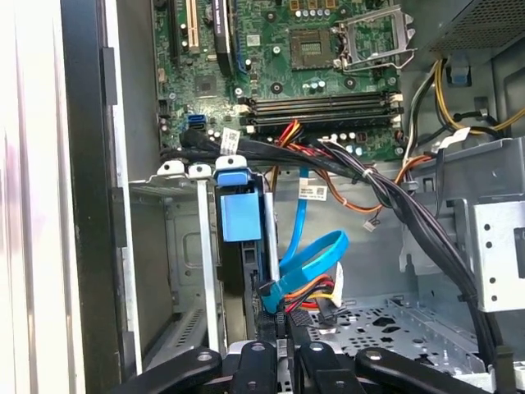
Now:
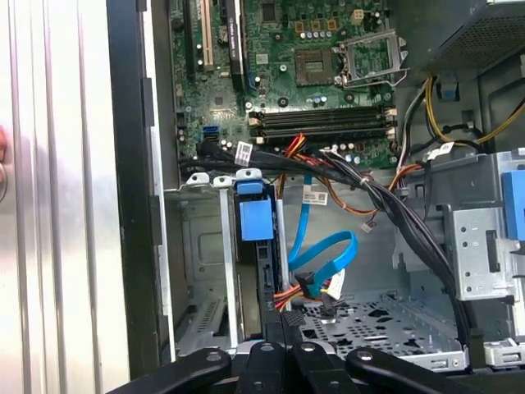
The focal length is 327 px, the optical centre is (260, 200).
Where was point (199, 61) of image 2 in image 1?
[184, 43]
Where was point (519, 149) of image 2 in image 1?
out of view
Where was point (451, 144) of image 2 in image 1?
[466, 130]
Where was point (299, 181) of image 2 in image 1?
[294, 175]
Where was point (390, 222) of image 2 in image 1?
[396, 220]
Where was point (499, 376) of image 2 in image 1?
out of view
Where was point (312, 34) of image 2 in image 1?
[309, 13]
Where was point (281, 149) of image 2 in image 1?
[274, 139]
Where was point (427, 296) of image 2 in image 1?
[438, 302]
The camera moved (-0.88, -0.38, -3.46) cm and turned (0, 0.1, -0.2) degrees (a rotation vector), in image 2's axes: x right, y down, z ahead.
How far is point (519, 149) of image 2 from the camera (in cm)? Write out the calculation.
Match in image 1: out of view, so can't triangulate
Depth by eye ~ 21.5 cm
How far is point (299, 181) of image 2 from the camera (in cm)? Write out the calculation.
Match in image 1: (294, 175)
Lens distortion: small
Corrected for the turn = (294, 175) rotated by (0, -0.1, 0.2) degrees = (294, 175)
Parallax in y = 175 - 181 = -6 px, too small to triangulate
Depth by eye ~ 37.2 cm
